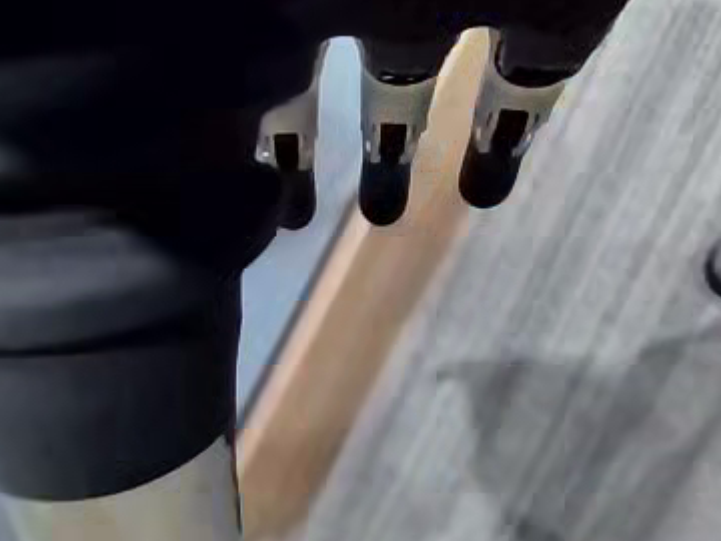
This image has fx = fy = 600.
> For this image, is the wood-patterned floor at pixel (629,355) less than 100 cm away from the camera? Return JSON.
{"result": true}
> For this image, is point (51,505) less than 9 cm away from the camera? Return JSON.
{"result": true}
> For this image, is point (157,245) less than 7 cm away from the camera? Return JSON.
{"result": true}
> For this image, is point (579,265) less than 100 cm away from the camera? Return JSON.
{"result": true}
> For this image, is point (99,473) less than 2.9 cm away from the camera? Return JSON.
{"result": false}
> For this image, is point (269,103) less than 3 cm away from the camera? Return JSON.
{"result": false}
